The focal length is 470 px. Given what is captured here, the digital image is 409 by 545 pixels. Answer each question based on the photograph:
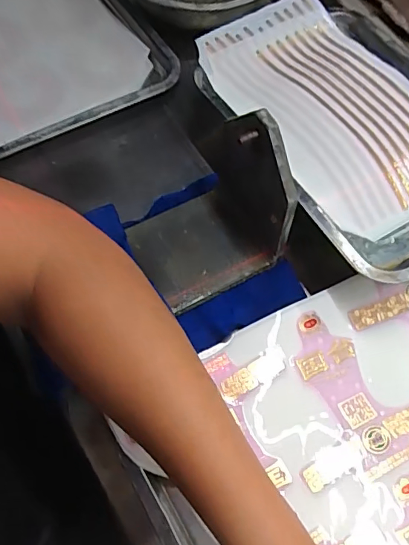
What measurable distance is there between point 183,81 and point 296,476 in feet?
1.41

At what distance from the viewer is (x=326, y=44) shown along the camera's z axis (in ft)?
1.78

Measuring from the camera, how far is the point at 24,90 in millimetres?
602

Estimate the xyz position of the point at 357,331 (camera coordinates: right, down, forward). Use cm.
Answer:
(13.5, 5.7, 40.8)

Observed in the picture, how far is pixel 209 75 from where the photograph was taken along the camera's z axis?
0.50 meters

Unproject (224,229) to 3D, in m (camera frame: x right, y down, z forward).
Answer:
(0.020, -0.033, 0.467)

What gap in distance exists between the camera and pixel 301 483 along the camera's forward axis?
1.134 ft

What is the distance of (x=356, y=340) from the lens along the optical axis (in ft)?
1.33

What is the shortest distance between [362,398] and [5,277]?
0.29 metres

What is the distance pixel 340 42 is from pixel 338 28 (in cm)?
1.7

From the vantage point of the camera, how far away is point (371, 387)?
1.267ft

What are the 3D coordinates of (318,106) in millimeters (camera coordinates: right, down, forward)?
(113, -152, 497)

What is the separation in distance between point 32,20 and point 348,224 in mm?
481

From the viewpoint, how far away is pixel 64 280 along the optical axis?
0.826ft

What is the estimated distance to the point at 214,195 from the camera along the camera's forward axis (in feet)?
1.59

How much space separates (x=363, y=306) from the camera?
0.42 meters
